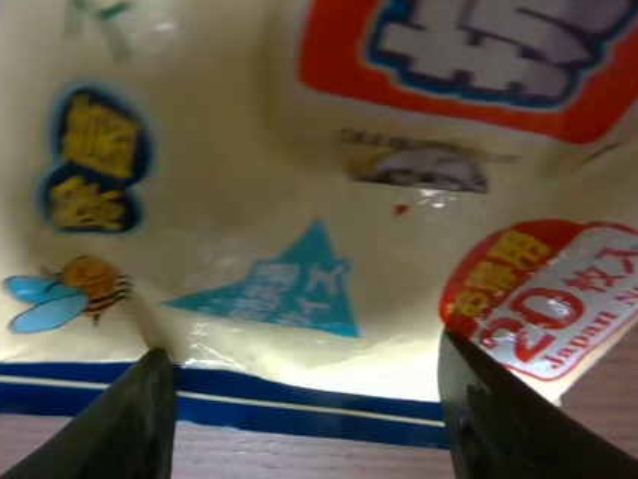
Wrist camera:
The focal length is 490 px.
Operator: Relative to the TCP, is the bag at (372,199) off to the right?
[1] No
[2] Yes
Robot: [2]
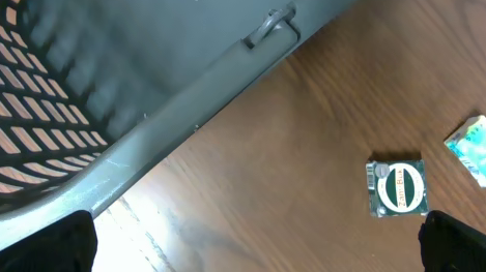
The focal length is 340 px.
Operator: Relative to the TCP, is the green packet at (396,178) off to the right?
[1] Yes
[2] No
Robot: [1]
